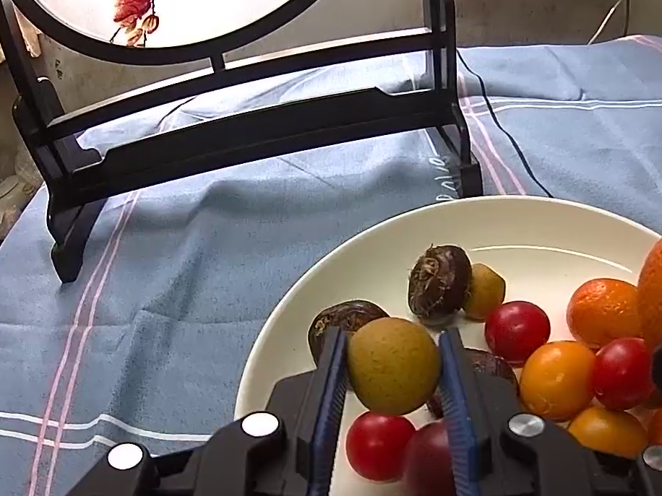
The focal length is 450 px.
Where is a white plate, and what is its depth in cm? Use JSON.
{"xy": [572, 231], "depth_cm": 25.1}
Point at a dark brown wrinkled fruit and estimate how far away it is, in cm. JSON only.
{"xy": [439, 276], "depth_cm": 21.7}
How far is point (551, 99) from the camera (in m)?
0.442
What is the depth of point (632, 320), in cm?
18.4
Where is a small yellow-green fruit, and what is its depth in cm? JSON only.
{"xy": [395, 364], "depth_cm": 10.6}
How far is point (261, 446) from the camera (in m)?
0.071
